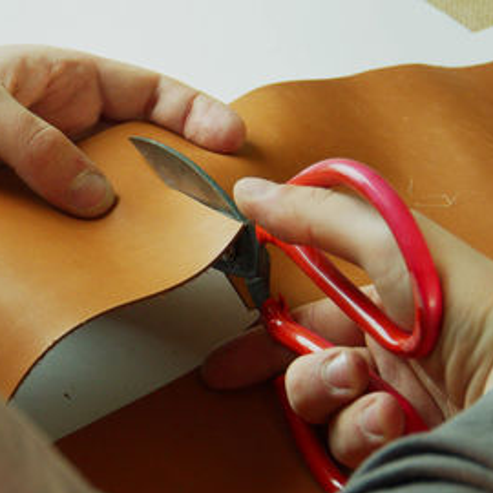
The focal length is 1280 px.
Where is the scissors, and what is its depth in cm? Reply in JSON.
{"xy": [324, 276], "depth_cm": 46.3}
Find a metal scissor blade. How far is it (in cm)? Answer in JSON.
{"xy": [220, 201], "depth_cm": 48.0}
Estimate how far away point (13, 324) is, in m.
0.453
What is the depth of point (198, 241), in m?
0.473
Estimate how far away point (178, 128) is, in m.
0.548
